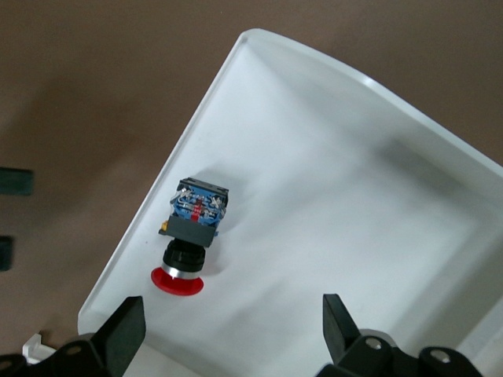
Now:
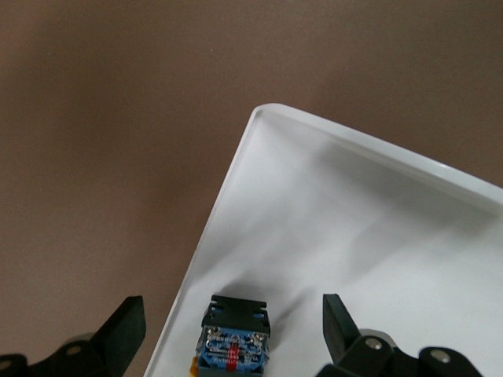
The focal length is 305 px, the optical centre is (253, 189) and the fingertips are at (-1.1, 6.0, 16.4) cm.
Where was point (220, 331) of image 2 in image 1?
[190, 189]
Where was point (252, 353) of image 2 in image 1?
[211, 210]
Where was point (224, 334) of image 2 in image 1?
[193, 192]
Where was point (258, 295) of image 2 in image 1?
[223, 183]
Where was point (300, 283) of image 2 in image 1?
[257, 179]
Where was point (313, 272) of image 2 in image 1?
[270, 175]
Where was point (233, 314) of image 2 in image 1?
[202, 185]
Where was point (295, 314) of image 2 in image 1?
[250, 201]
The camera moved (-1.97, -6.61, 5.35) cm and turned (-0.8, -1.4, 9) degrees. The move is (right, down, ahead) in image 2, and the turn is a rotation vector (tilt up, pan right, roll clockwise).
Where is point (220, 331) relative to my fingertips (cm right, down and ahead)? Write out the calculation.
In image 1: (190, 189)
Lens distortion: small
Without the rotation = (190, 189) rotated by (0.8, 1.4, -9) degrees = (198, 194)
Shift in y = 194 - 331 = -137 px
Pixels from centre = 194 - 189 = 5 px
Depth = (focal length × move down - pixels from centre × move ahead) / shift = (305 × (-6.61) - 5 × 5.35) / (-137) = (-2016.05 - 26.75) / (-137) = -2042.8 / (-137) = 14.9 cm
Right of the camera = (x - centre x) × depth / focal length = (220 - 253) × 14.9 / 305 = -1.6 cm
Down from the camera = (y - centre y) × depth / focal length = (331 - 189) × 14.9 / 305 = 6.9 cm
From the fingertips = (right, down, depth) - fingertips = (-1.6, 6.9, 14.9) - (-1.1, 6.0, 16.4) = (-0.5, 0.9, -1.5) cm
Between the fingers? yes
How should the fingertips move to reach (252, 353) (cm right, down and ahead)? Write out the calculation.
In image 1: (211, 210)
Lens distortion: small
Without the rotation = (211, 210) rotated by (0.8, 1.4, -9) degrees = (222, 211)
Shift in y = 211 - 353 = -142 px
Pixels from centre = 211 - 189 = 22 px
Depth = (focal length × move down - pixels from centre × move ahead) / shift = (305 × (-6.61) - 22 × 5.35) / (-142) = (-2016.05 - 117.7) / (-142) = -2133.75 / (-142) = 15.0 cm
Right of the camera = (x - centre x) × depth / focal length = (252 - 253) × 15.0 / 305 = 0.0 cm
Down from the camera = (y - centre y) × depth / focal length = (353 - 189) × 15.0 / 305 = 8.1 cm
From the fingertips = (right, down, depth) - fingertips = (0.0, 8.1, 15.0) - (-1.1, 6.0, 16.4) = (1.1, 2.1, -1.4) cm
Between the fingers? no
